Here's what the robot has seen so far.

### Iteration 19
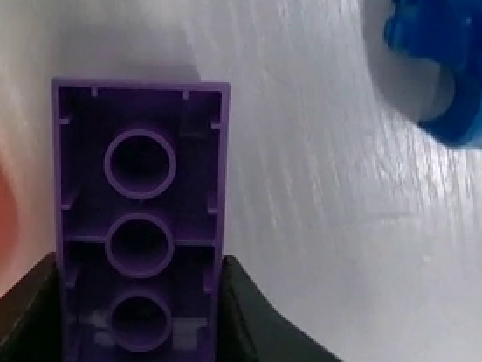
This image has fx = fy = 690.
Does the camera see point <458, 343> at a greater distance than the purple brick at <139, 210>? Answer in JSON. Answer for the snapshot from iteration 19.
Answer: {"answer": true}

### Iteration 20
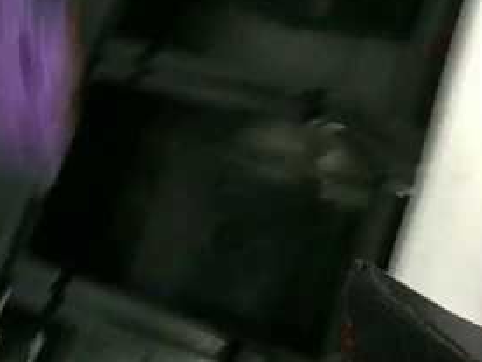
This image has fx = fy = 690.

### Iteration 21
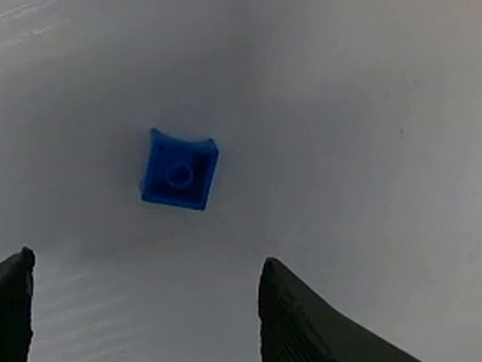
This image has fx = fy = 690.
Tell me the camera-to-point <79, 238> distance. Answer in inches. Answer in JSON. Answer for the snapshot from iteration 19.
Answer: {"answer_in": 4.9}
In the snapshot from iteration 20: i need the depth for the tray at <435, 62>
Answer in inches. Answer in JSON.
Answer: {"answer_in": 14.2}
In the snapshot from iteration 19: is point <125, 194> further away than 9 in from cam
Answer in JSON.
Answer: {"answer": false}
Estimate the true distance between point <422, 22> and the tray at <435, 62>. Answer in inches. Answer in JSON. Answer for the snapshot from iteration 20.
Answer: {"answer_in": 0.9}
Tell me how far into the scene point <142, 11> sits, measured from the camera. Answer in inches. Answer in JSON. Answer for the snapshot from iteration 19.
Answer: {"answer_in": 5.5}
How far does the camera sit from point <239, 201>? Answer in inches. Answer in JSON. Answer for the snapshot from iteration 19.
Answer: {"answer_in": 6.1}
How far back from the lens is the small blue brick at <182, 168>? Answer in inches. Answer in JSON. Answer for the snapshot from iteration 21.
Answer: {"answer_in": 6.6}
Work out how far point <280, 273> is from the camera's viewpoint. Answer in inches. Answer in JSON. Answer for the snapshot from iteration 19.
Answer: {"answer_in": 6.3}
